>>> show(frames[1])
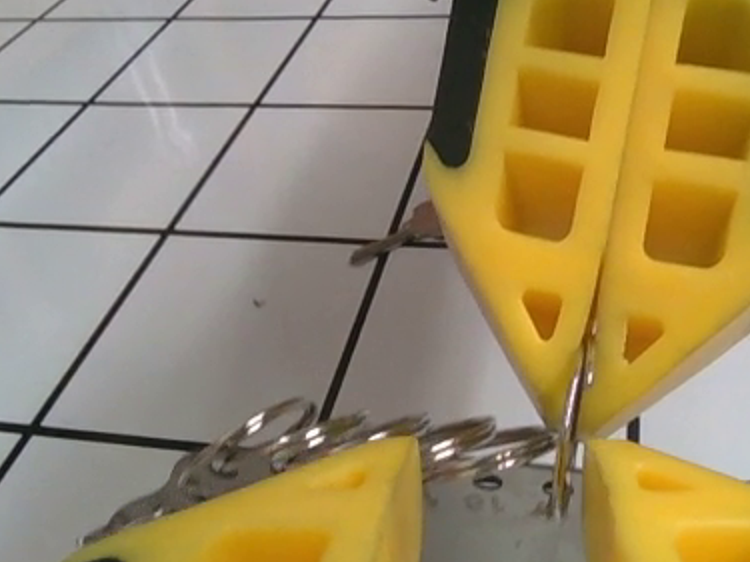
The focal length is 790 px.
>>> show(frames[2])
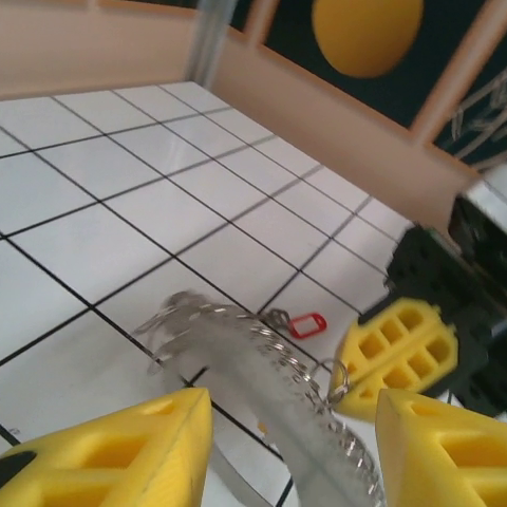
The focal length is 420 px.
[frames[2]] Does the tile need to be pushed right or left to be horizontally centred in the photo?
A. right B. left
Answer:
A. right
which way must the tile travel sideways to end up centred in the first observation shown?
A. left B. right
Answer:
B. right
